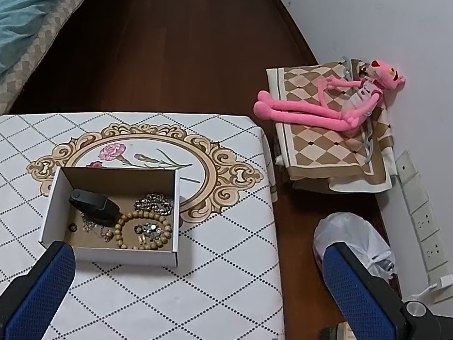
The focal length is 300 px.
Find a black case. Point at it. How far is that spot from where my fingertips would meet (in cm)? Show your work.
Where the fingertips would meet: at (200, 241), depth ≈ 12.9 cm
Black case: at (92, 204), depth ≈ 39.4 cm
Ahead = object depth - fingertip depth = 39.4 - 12.9 = 26.5 cm
Right of the fingertips ≈ -14.6 cm
Down from the fingertips ≈ 2.6 cm
Distance = sqrt(ahead^2 + right^2 + down^2) = sqrt(26.5^2 + (-14.6)^2 + 2.6^2) = 30.4 cm
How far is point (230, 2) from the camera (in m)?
1.864
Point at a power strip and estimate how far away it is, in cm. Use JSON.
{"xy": [426, 222], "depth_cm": 61.6}
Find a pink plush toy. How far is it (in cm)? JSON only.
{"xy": [327, 106], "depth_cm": 91.3}
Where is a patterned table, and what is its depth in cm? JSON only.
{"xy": [152, 314], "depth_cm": 35.5}
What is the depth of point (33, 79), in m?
1.313
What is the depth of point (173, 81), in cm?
132.5
